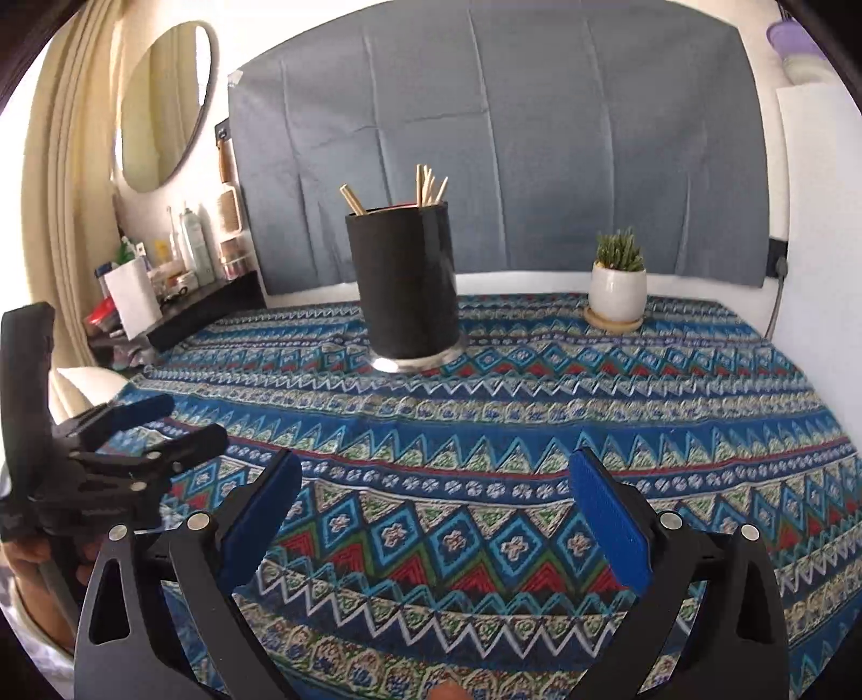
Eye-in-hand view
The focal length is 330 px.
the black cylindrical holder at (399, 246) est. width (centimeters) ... 10
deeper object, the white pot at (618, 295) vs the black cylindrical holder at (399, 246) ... white pot
